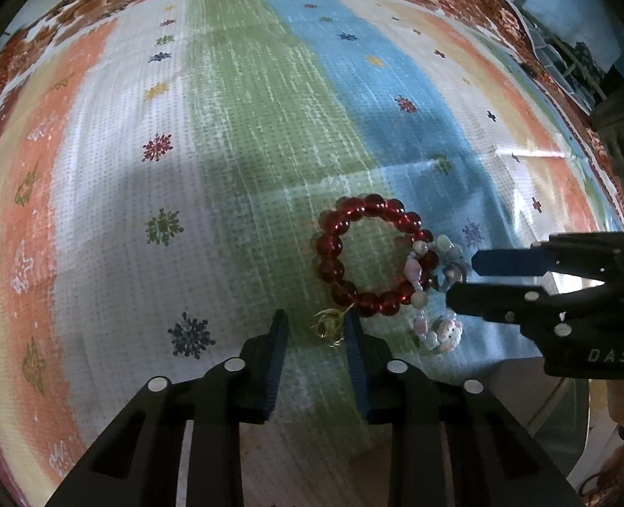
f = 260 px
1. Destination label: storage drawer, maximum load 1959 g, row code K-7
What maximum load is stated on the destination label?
1959 g
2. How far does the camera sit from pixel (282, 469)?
In camera coordinates, pixel (282, 469) has a depth of 9.7 centimetres.
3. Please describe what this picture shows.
Black gripper jaws are positioned near a red bead bracelet and a paler bead bracelet, which lie on a multicoloured striped cloth with a snowflake print.
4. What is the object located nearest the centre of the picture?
A red bead bracelet
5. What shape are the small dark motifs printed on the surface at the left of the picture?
Snowflakes
